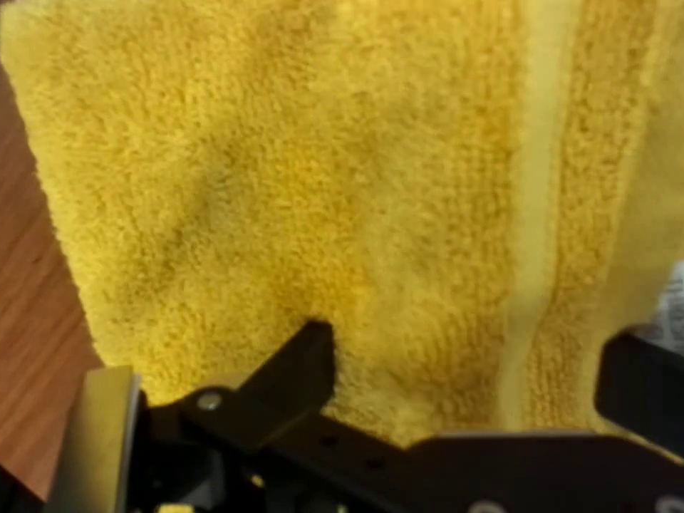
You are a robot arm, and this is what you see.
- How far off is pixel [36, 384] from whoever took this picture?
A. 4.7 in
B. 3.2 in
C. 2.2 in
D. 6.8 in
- D.
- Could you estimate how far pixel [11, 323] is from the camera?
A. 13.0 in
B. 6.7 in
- B.
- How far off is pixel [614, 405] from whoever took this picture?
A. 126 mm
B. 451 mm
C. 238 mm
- A.
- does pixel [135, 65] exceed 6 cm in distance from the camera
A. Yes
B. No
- A.
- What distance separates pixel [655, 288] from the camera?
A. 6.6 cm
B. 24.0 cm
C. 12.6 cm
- C.
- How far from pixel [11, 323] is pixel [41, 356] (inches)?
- 0.6 in.
